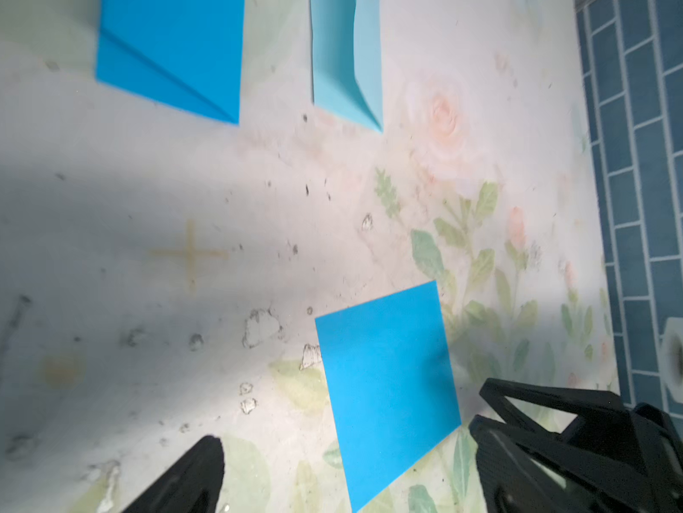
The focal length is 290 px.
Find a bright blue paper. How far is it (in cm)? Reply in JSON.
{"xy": [384, 348], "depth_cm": 20.9}
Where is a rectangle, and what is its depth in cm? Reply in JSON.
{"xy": [655, 177], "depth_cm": 47.9}
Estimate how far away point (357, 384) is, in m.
0.193
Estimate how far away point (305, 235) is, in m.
0.179
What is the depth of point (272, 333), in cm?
16.3
